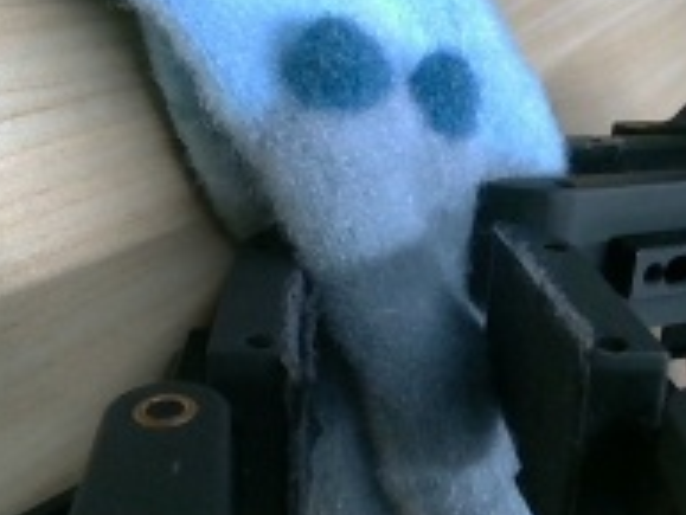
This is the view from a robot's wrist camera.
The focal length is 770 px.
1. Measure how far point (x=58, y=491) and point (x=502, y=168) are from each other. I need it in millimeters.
69 millimeters
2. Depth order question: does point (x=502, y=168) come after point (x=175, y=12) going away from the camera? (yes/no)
yes
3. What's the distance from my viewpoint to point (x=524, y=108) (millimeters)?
109 millimeters
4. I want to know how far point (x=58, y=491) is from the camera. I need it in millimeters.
82 millimeters
